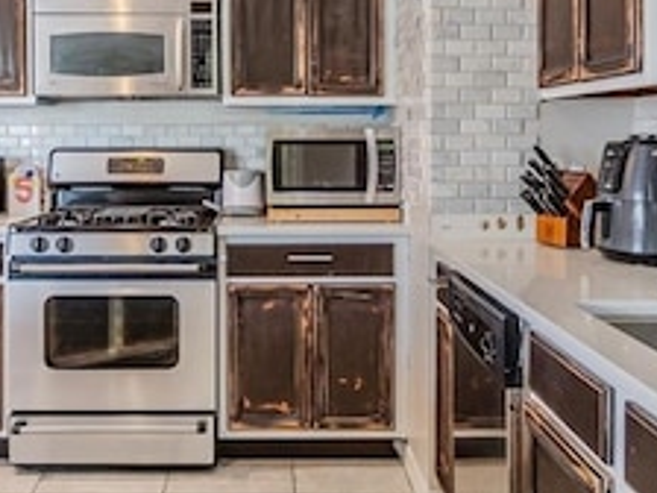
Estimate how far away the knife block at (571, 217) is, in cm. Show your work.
Edges: (576, 171), (552, 248)
Real span ≈ 25.7 cm
Apparent span = sqrt((576 - 552)^2 + (248 - 171)^2) = 81 px
Focal length ≈ 850 px
Distance = focal length * real span / apparent span = 850 * 25.7 / 81 = 269.7 cm
